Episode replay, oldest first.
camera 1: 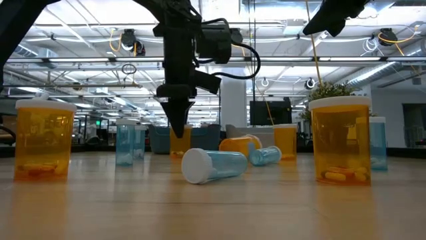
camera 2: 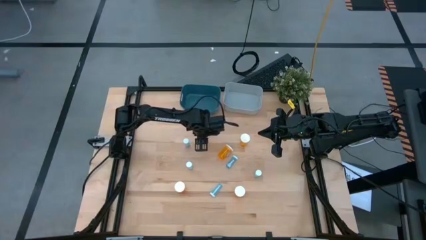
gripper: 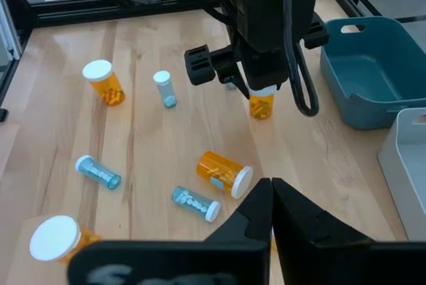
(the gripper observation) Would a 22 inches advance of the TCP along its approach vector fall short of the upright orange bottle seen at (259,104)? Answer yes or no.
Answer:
no
